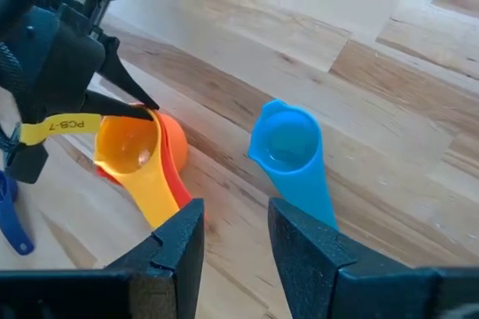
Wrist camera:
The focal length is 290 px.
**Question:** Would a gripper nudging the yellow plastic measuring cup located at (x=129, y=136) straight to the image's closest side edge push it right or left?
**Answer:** left

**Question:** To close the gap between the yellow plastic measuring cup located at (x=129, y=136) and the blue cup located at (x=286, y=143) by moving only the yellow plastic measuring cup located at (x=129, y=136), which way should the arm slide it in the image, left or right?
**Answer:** right

